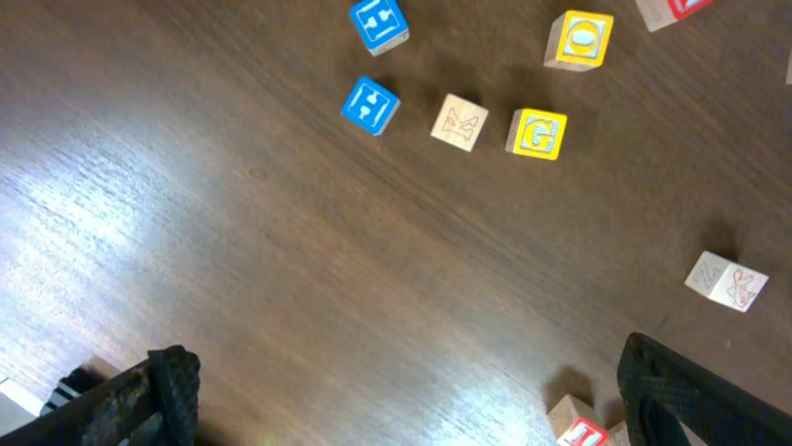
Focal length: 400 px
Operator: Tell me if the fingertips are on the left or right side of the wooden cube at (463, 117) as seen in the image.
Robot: Left
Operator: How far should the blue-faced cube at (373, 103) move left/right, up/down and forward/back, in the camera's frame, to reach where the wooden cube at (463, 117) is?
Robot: 0.062 metres to the right; 0.010 metres down; 0.004 metres back
